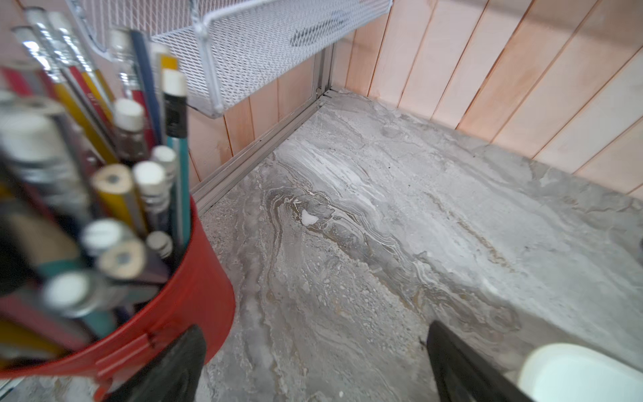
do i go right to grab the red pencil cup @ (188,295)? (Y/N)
N
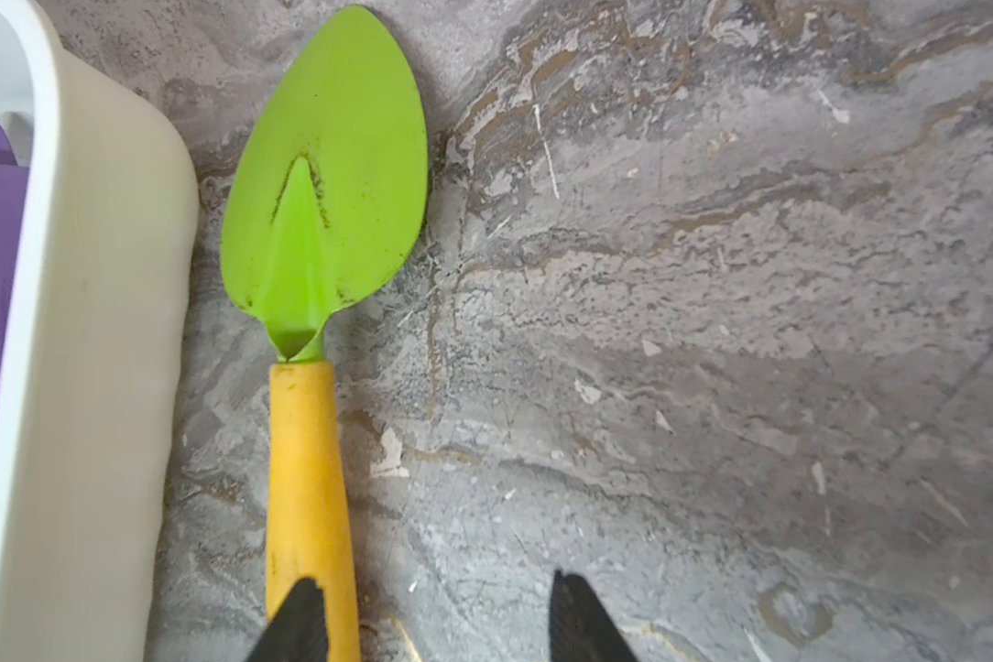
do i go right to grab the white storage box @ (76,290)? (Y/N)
N
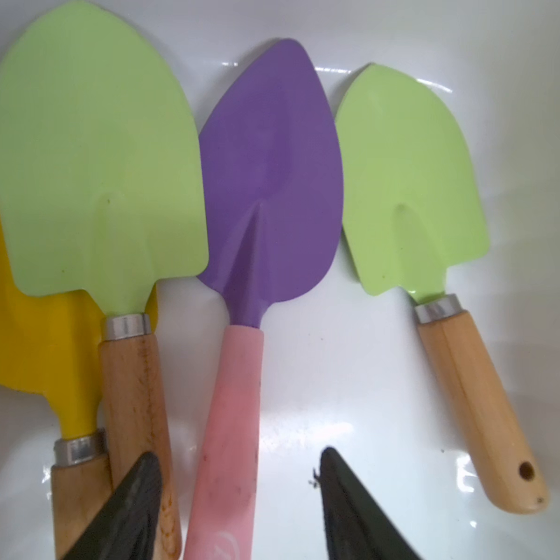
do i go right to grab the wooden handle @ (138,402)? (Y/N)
N
